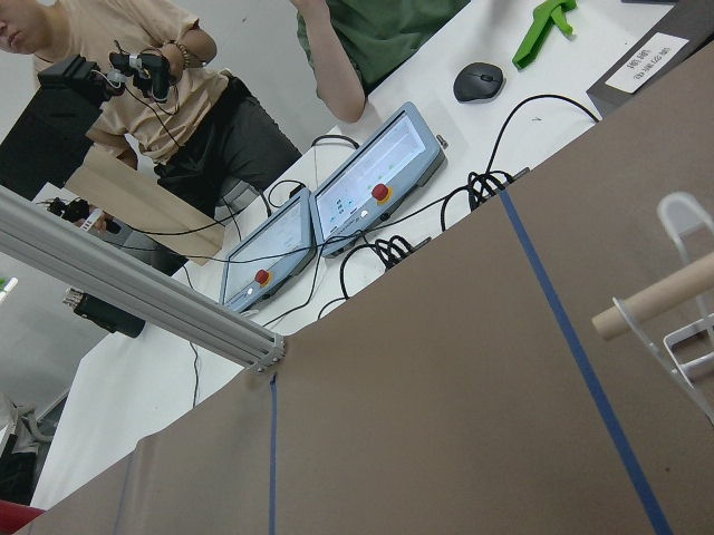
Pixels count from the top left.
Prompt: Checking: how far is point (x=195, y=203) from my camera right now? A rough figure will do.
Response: In camera coordinates, point (x=195, y=203) has a depth of 169 cm.

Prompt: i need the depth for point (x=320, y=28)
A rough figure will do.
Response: In this image, the depth of point (x=320, y=28) is roughly 108 cm.

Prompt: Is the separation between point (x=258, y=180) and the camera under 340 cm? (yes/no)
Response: yes

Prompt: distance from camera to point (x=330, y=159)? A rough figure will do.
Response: In camera coordinates, point (x=330, y=159) has a depth of 121 cm.

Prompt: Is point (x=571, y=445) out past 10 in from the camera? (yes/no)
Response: yes

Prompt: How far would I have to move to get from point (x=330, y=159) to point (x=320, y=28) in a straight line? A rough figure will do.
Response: The real-world distance between point (x=330, y=159) and point (x=320, y=28) is approximately 28 cm.

